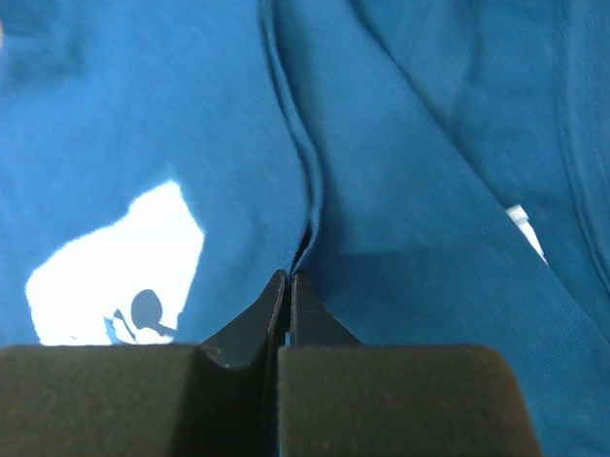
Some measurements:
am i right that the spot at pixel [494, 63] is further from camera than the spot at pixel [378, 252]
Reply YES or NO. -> NO.
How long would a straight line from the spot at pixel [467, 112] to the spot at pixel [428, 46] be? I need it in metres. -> 0.026
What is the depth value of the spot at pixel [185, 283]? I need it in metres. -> 0.200
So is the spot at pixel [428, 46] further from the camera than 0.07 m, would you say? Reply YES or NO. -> YES.
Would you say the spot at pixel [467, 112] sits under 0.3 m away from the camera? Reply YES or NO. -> YES.
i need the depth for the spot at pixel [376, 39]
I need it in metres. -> 0.137
